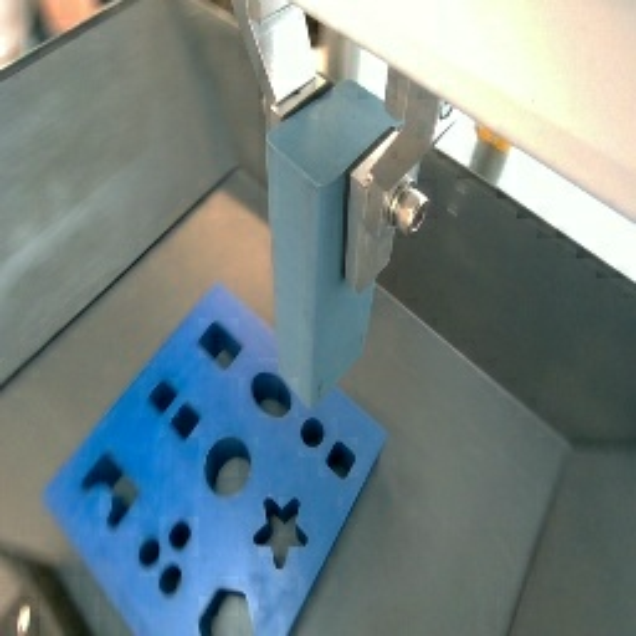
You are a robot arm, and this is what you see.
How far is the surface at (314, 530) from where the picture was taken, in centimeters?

Roughly 33.4 cm.

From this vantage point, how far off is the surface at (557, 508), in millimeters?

Roughly 382 mm.

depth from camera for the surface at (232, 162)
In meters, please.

Roughly 0.587 m.

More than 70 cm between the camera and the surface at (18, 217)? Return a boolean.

False

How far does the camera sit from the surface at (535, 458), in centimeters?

Roughly 41.2 cm.

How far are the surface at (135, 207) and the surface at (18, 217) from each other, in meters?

Roughly 0.127 m.

